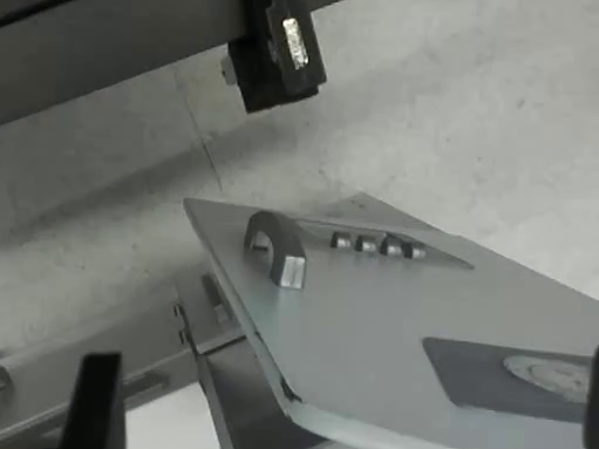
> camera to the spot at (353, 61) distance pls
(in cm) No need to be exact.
About 113 cm.
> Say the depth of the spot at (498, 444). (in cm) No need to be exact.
About 30 cm.
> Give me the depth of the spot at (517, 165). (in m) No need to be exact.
About 1.19 m.
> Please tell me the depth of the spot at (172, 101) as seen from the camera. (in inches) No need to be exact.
About 43 in.
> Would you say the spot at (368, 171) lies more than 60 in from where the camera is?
No.
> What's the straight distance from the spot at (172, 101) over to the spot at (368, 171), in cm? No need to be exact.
About 27 cm.
